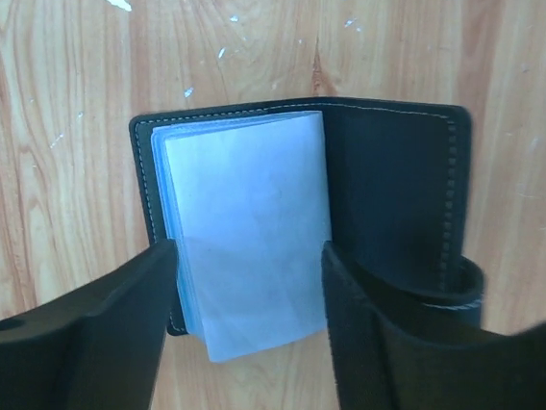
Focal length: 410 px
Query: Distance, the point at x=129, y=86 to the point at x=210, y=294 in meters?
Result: 0.092 m
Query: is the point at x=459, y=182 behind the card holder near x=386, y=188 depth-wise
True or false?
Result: false
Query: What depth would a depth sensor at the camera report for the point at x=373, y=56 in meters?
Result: 0.169 m
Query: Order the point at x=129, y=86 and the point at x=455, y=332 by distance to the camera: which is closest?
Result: the point at x=455, y=332
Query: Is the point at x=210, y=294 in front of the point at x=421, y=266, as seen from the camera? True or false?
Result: false
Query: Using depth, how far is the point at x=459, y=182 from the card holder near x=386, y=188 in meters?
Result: 0.029 m
